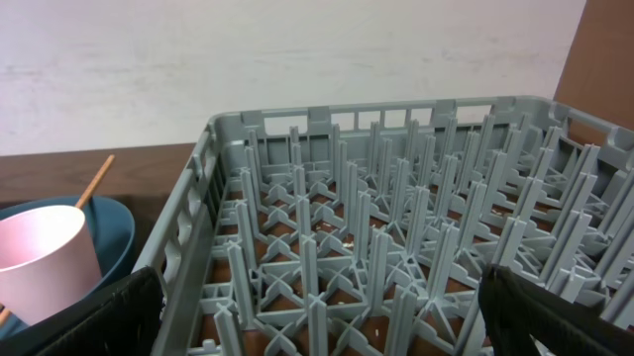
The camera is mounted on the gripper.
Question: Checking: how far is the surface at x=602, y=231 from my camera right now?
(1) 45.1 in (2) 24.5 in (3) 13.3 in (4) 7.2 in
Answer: (3)

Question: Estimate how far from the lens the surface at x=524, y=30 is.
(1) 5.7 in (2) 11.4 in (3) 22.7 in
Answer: (3)

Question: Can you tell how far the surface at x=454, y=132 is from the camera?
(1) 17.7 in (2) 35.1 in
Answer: (1)

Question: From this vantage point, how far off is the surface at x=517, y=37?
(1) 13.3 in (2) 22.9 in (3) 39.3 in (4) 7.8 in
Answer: (2)

